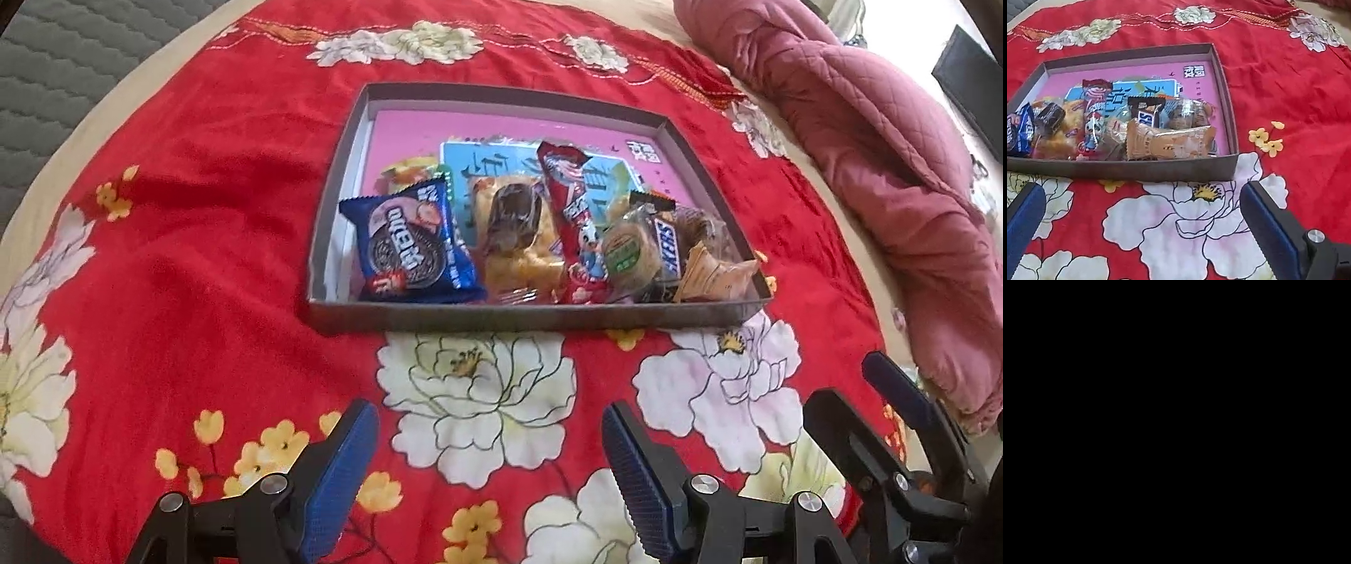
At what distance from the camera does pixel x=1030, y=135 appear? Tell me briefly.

About 246mm.

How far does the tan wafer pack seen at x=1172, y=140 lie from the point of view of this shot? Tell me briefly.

214mm.

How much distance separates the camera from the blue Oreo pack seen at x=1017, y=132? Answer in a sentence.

I'd say 241mm.

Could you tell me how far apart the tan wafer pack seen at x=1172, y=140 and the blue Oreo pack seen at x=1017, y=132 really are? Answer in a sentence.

It's about 178mm.

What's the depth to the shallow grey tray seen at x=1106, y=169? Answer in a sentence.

It's about 230mm away.

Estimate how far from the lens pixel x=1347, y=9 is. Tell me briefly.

Maybe 550mm.

